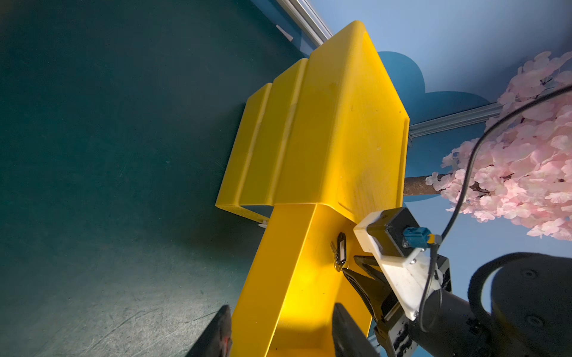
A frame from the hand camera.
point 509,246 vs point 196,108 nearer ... point 196,108
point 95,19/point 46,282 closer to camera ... point 46,282
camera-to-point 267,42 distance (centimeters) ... 41
